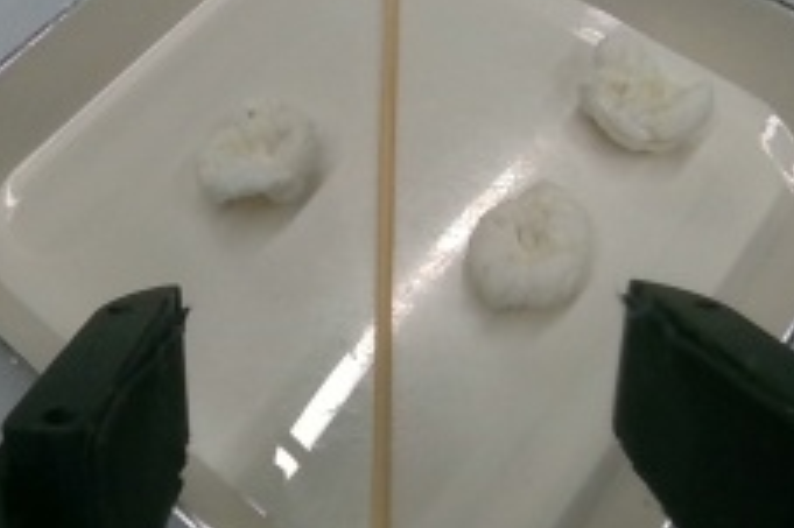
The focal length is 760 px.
Between the skewer @ (x=386, y=257) and the puffs @ (x=526, y=246), which would max() with key set to pixel x return, the skewer @ (x=386, y=257) or the puffs @ (x=526, y=246)?
The puffs.
If the puffs @ (x=526, y=246) got shoved away from the skewer @ (x=386, y=257), would it move to the right from the camera's view?
Yes.
